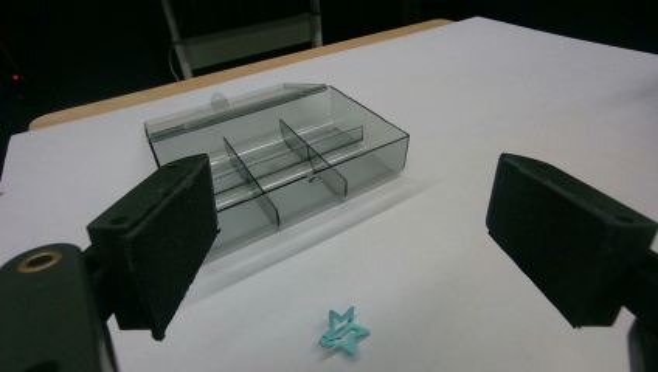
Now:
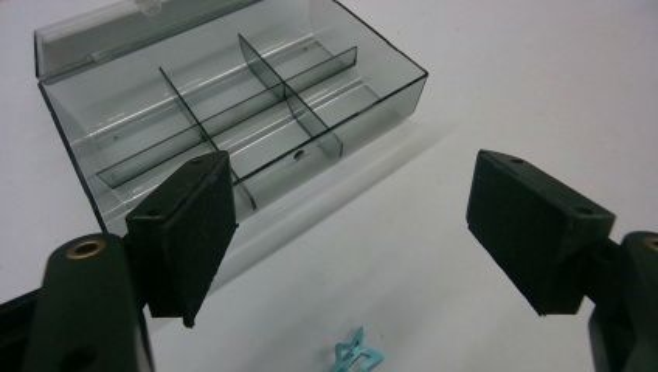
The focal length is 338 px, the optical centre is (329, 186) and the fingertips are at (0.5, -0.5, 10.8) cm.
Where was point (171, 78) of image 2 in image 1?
[231, 144]
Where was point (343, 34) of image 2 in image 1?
[354, 120]
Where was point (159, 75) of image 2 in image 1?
[223, 142]
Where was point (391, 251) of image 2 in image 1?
[383, 260]
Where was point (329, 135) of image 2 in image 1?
[332, 171]
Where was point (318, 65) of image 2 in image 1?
[333, 137]
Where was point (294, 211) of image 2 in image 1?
[308, 231]
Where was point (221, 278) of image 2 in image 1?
[239, 275]
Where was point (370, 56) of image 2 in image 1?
[371, 131]
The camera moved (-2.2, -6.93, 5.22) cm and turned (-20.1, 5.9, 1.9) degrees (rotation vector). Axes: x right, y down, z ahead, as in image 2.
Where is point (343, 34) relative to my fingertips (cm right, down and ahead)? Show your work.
In image 1: (354, 120)
Lens distortion: small
Without the rotation = (354, 120) rotated by (20.1, -5.9, -1.9) degrees = (315, -18)
Shift in y = -18 − 34 = -52 px
Pixels from centre = -18 − 186 = -204 px
Depth = (focal length × move down − pixels from centre × move ahead) ÷ shift = (338 × (-6.93) − (-204) × 5.22) ÷ (-52) = (-2342.34 − (-1064.88)) ÷ (-52) = -1277.46 ÷ (-52) = 24.6 cm
Right of the camera = (x − centre x) × depth ÷ focal length = (343 − 329) × 24.6 ÷ 338 = 1.0 cm
Down from the camera = (y − centre y) × depth ÷ focal length = (34 − 186) × 24.6 ÷ 338 = -11.1 cm
Offset = (right, down, depth) − fingertips = (1.0, -11.1, 24.6) − (0.5, -0.5, 10.8) = (0.5, -10.6, 13.8) cm
If I closed now, would that point be between the fingertips? no
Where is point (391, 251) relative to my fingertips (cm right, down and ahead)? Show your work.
In image 1: (383, 260)
Lens distortion: small
Without the rotation = (383, 260) rotated by (20.1, -5.9, -1.9) degrees = (347, 139)
Shift in y = 139 − 251 = -112 px
Pixels from centre = 139 − 186 = -47 px
Depth = (focal length × move down − pixels from centre × move ahead) ÷ shift = (338 × (-6.93) − (-47) × 5.22) ÷ (-112) = (-2342.34 − (-245.34)) ÷ (-112) = -2097 ÷ (-112) = 18.7 cm
Right of the camera = (x − centre x) × depth ÷ focal length = (391 − 329) × 18.7 ÷ 338 = 3.4 cm
Down from the camera = (y − centre y) × depth ÷ focal length = (251 − 186) × 18.7 ÷ 338 = 3.6 cm
Offset = (right, down, depth) − fingertips = (3.4, 3.6, 18.7) − (0.5, -0.5, 10.8) = (2.9, 4.1, 7.9) cm
If I closed now, would that point be between the fingertips? no
